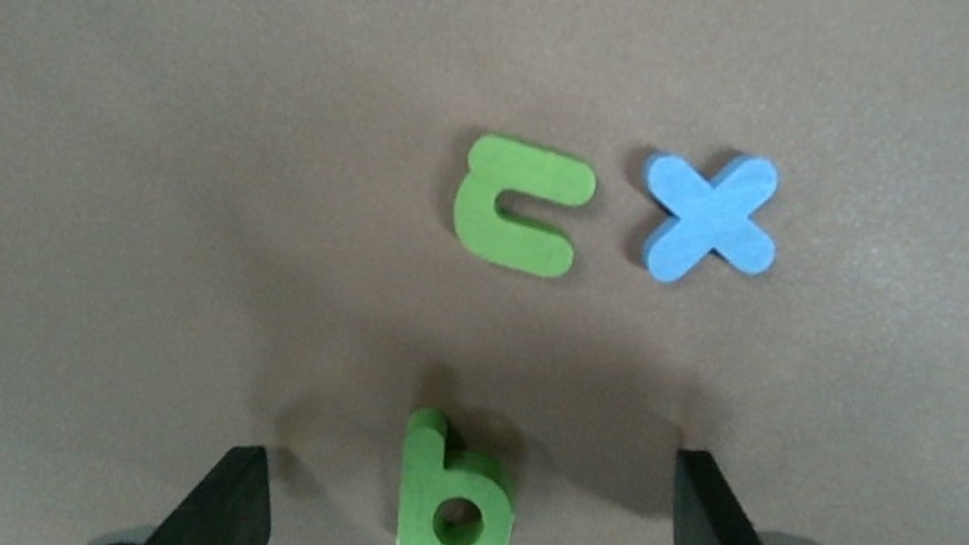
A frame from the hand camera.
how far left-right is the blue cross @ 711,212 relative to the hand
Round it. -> right 5 cm
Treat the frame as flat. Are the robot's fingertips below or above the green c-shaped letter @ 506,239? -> below
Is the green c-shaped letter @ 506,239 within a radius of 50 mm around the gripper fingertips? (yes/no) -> no
